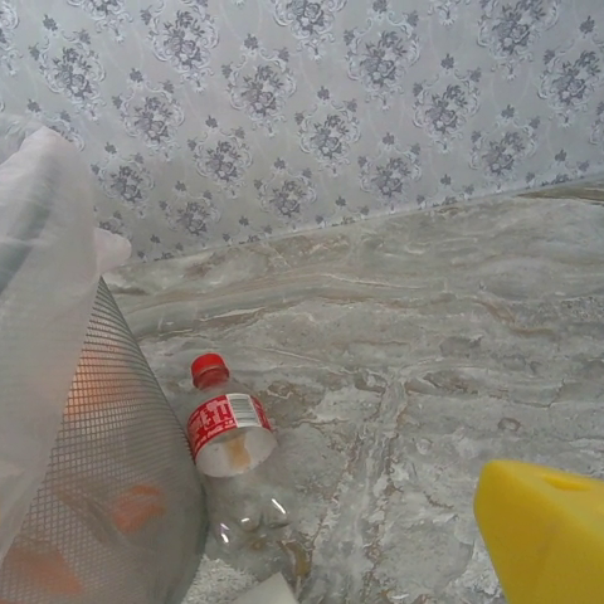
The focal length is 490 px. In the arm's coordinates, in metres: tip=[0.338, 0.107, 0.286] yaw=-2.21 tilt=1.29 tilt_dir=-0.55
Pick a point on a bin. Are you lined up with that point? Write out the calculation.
Bin: at (121, 441)
Going straight down, the gripper lands: below the picture
Gap right in the picture ≈ -0.097 m
Gap up in the picture ≈ 0.099 m
Picture right, in the arm's axes = (cos(yaw), sin(yaw)) = (cos(-2.21), sin(-2.21)) = (-0.597, -0.803)
Picture up, in the arm's axes = (-sin(yaw), cos(yaw)) = (0.803, -0.597)
Move = gap right × picture right + gap up × picture up = -0.097 × (-0.597, -0.803) + 0.099 × (0.803, -0.597) = (0.137, 0.019) m
New position = tip + move = (0.338, 0.107) + (0.137, 0.019) = (0.475, 0.126) m
Length of the move = √(0.137² + 0.019²) = 0.138 m
Lined up (within 0.02 m)? 0.138 ≥ 0.02, so no
